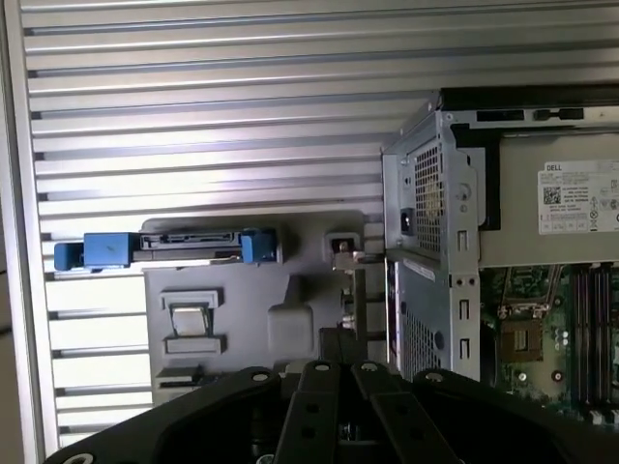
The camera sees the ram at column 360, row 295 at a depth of 318 millimeters.
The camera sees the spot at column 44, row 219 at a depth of 376 millimeters.
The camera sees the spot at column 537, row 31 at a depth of 367 millimeters.
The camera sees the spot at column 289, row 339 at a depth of 237 millimeters.
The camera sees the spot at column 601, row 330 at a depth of 369 millimeters.
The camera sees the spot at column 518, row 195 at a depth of 222 millimeters.
